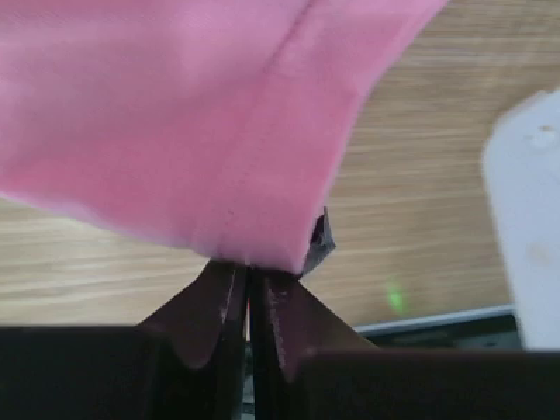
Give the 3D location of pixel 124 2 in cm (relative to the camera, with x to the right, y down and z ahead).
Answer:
(-3.3, -4.5, 11.5)

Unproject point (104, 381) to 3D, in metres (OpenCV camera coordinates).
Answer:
(-0.010, 0.010, 0.033)

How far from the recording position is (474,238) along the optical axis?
244 millimetres

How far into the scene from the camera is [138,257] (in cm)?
19.3

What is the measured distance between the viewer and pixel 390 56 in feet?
0.46

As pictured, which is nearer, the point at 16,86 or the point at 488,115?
the point at 16,86

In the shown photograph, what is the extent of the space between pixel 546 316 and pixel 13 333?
0.419 feet

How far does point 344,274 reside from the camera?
0.24 m

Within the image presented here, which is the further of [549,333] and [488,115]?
[488,115]

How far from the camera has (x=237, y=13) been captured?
124mm

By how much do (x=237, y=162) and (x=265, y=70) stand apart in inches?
0.95

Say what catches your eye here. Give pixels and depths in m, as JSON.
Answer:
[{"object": "cloth", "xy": [158, 30], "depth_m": 0.121}]

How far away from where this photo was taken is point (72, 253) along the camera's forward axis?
181 mm

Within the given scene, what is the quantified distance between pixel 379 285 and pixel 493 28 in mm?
138

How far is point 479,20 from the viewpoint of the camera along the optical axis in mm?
147

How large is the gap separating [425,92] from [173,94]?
7.5 cm

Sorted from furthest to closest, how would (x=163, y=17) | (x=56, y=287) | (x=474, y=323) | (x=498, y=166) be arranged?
1. (x=474, y=323)
2. (x=56, y=287)
3. (x=498, y=166)
4. (x=163, y=17)

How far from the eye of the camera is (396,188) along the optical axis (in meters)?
0.20
